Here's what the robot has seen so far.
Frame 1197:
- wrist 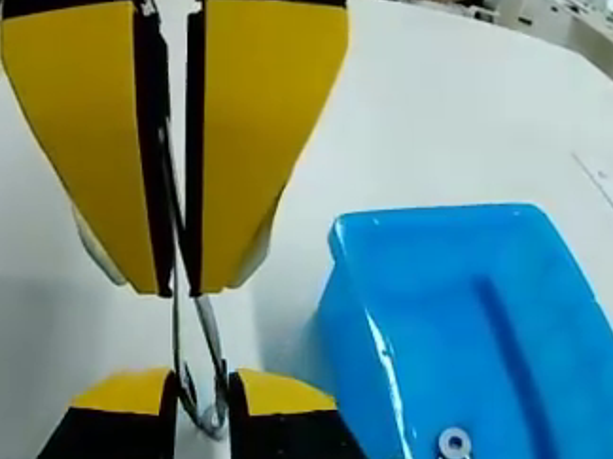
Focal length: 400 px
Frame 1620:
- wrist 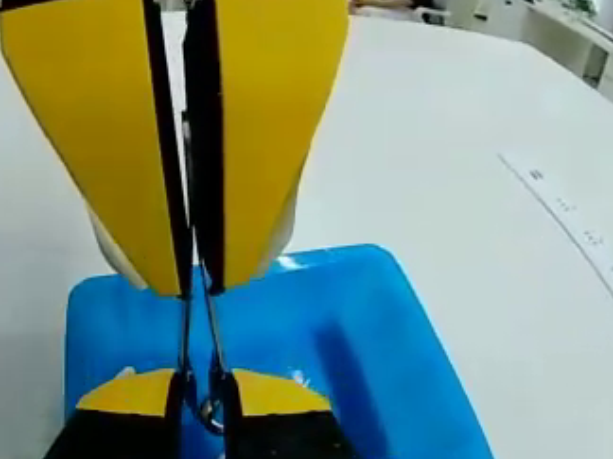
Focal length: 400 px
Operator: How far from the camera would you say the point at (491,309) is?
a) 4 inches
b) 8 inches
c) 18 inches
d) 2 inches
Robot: b
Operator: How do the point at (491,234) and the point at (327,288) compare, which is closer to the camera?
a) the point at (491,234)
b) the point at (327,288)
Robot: b
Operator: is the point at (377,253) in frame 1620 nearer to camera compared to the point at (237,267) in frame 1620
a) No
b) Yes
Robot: a
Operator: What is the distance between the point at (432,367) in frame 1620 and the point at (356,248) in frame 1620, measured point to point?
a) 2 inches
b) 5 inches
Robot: a
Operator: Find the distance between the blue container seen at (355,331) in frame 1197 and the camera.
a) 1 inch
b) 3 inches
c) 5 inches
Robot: c
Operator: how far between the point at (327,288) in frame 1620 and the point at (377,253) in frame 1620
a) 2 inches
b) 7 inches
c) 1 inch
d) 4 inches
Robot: c
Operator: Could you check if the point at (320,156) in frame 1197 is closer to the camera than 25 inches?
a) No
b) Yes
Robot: b
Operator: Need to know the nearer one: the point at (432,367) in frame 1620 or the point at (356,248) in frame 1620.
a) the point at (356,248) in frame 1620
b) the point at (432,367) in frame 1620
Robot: b
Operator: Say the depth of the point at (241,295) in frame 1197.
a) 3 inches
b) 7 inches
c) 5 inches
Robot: b
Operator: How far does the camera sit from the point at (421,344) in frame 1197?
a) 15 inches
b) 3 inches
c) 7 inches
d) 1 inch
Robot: c
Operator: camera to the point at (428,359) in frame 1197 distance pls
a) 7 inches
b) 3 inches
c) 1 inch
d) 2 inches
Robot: a
